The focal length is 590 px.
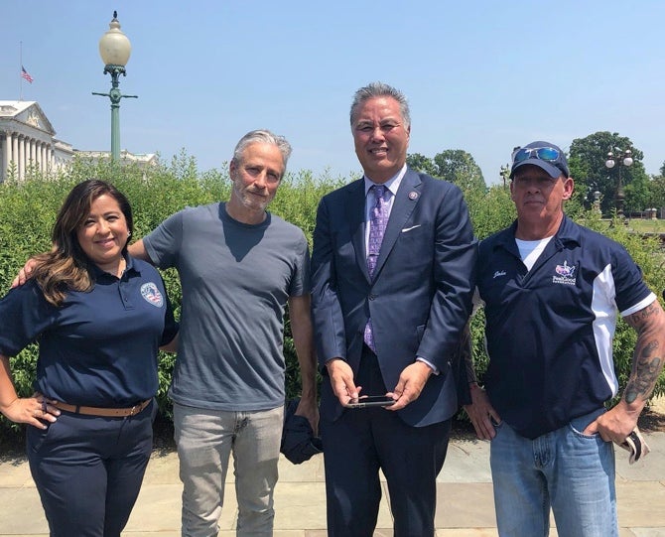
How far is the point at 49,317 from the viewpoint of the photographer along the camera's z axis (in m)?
2.41

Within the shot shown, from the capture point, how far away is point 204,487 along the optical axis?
2.84 meters

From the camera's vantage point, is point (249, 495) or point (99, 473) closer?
point (99, 473)

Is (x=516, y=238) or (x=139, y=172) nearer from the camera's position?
(x=516, y=238)

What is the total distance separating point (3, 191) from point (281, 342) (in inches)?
224

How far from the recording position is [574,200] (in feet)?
21.4

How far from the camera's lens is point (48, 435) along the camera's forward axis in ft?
7.92

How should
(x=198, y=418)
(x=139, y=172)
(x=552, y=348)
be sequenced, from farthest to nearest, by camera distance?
(x=139, y=172), (x=198, y=418), (x=552, y=348)

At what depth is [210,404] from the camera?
2785mm

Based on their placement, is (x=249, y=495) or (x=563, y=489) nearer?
(x=563, y=489)

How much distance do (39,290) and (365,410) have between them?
4.79 ft

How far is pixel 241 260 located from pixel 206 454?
36.8 inches

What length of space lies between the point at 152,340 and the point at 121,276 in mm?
317

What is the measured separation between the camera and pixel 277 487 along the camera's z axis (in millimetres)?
4453

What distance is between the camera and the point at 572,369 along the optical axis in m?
2.33

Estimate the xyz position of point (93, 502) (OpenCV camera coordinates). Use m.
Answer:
(-0.99, 0.97, 2.46)

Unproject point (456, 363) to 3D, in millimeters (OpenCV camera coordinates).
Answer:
(566, 436, 2705)

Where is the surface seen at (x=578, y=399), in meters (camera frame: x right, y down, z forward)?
(0.97, 0.52, 2.34)

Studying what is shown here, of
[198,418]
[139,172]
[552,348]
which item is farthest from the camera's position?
[139,172]

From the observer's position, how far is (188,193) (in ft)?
20.6

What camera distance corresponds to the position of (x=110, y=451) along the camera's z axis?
253 cm

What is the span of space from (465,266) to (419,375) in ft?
1.67

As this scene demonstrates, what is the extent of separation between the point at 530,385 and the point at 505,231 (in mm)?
678
